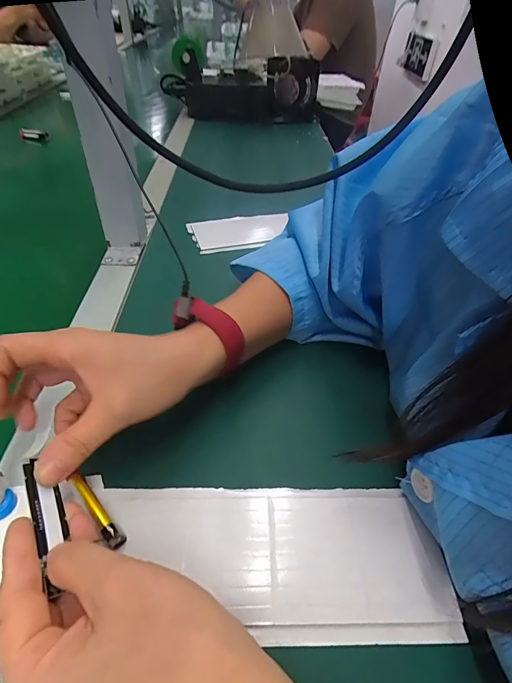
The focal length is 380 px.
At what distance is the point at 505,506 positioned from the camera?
0.168 meters

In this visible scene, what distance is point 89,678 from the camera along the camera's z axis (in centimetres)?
12.8

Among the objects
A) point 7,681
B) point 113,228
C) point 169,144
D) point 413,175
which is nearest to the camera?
point 7,681

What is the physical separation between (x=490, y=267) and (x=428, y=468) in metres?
0.108

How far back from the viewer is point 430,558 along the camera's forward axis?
21.7 cm

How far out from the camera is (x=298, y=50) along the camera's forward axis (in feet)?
2.673

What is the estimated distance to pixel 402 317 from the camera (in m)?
0.281

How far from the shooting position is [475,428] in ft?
0.644

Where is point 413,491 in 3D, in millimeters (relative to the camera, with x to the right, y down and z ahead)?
(94, 90, 227)

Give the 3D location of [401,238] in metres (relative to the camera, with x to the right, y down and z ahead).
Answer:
(0.091, -0.065, 0.238)

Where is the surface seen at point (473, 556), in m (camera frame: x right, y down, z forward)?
(0.104, 0.103, 0.181)

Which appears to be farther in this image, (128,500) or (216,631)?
(128,500)

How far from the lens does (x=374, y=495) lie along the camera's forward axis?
24.4 centimetres

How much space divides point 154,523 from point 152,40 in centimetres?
231.3

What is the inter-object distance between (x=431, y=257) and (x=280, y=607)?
0.219m

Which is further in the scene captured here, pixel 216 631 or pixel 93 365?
pixel 93 365

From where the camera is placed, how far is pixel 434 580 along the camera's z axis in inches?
8.25

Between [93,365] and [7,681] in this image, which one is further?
[93,365]

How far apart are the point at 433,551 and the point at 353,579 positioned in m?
0.052

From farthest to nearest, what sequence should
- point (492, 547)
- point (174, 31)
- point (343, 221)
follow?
point (174, 31) > point (343, 221) > point (492, 547)

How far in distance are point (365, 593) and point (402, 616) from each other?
0.020m

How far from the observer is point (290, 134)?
820 millimetres

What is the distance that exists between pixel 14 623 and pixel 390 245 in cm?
26.5
